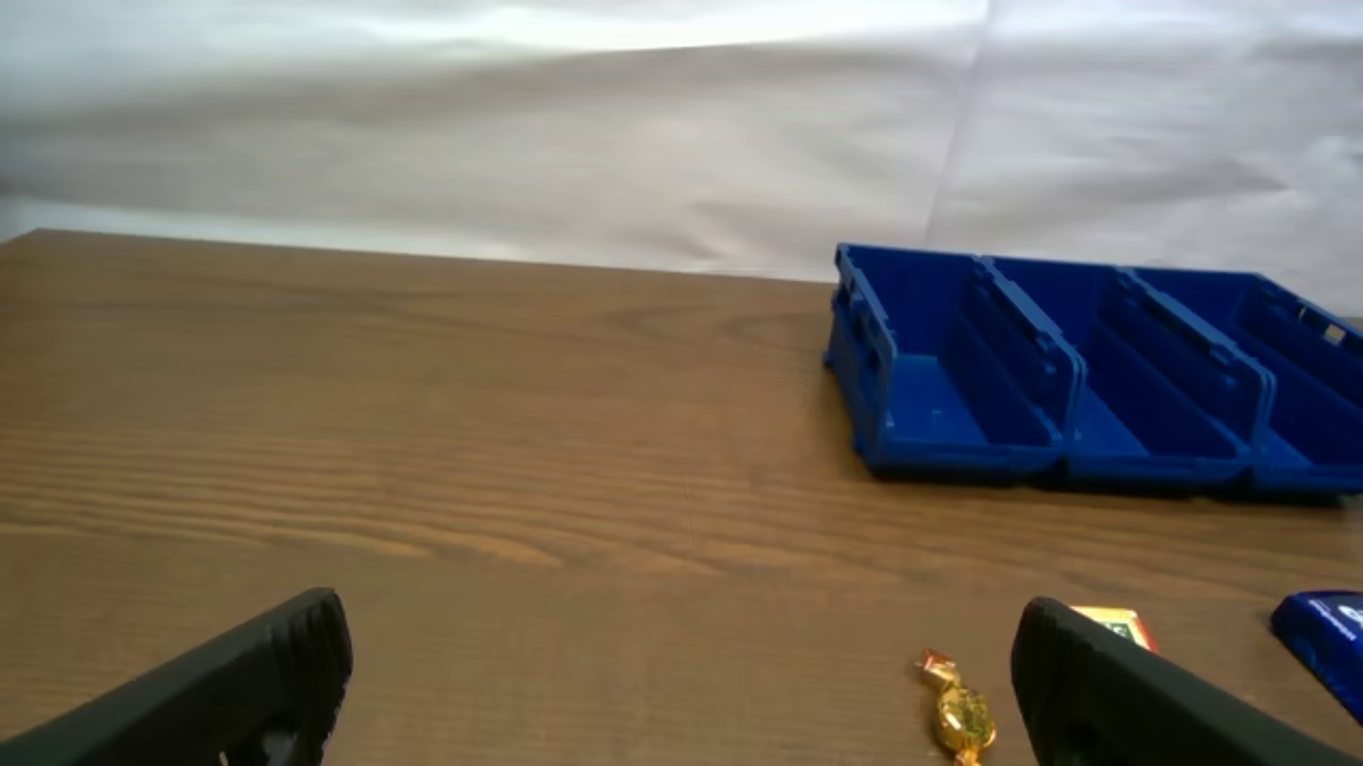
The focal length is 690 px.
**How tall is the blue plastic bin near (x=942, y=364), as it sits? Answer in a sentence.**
It stands 8.1 centimetres high.

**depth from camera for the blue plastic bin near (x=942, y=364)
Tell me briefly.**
About 48.5 centimetres from the camera.

